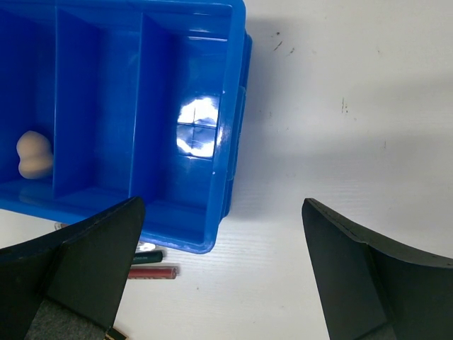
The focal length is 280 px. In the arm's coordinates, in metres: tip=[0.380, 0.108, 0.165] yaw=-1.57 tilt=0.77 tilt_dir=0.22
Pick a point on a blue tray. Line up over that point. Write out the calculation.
Blue tray: pixel (98, 104)
Where the gripper would land: (257, 169)
Error right in the image ≈ -0.176 m
Error up in the image ≈ 0.069 m
Image right, in the arm's axes = (cos(yaw), sin(yaw)) = (cos(-1.57), sin(-1.57)) = (0.001, -1.000)
Image up, in the arm's axes = (-sin(yaw), cos(yaw)) = (1.000, 0.001)
Move = error right * image right + error up * image up = -0.176 * (0.001, -1.000) + 0.069 * (1.000, 0.001) = (0.069, 0.176) m
New position = tip + move = (0.380, 0.108) + (0.069, 0.176) = (0.449, 0.284) m
Length of the move = sqrt(0.069^2 + 0.176^2) = 0.189 m
Lined up to begin with (within 0.02 m)? 0.189 >= 0.02, so no
